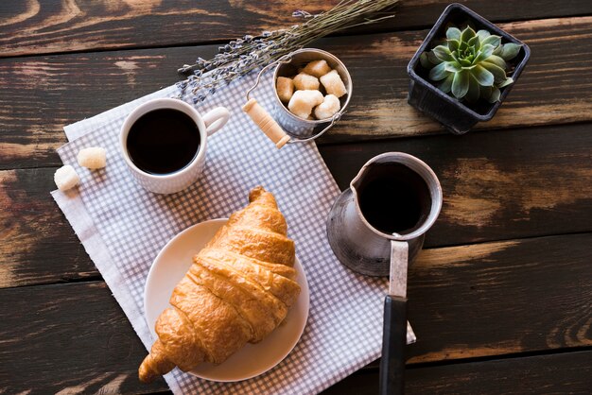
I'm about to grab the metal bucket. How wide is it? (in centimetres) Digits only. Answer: 7.9
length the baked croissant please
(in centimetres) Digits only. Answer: 17.2
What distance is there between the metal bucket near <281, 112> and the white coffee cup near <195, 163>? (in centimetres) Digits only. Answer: 9.5
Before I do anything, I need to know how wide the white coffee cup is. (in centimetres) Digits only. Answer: 7.8
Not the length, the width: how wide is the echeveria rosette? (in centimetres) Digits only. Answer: 7.3
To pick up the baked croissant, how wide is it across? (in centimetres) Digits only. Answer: 8.4
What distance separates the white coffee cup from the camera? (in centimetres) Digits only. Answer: 78.1
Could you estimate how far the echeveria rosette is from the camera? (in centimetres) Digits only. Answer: 78.6
